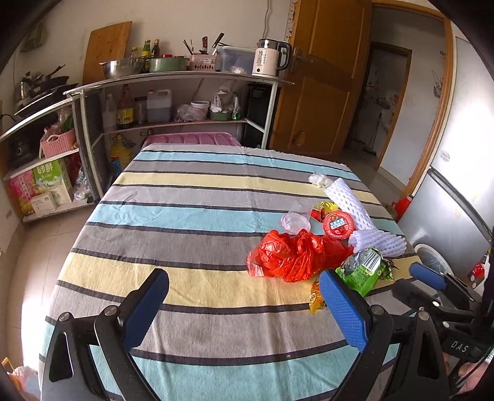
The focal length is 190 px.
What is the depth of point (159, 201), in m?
0.27
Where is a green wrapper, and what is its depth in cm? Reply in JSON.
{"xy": [362, 269], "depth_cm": 15.9}
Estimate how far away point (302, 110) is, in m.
1.13
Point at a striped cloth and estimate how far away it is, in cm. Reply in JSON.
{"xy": [187, 210], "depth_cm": 26.5}
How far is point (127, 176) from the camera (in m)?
0.31
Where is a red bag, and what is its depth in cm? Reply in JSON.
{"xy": [295, 258], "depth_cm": 17.6}
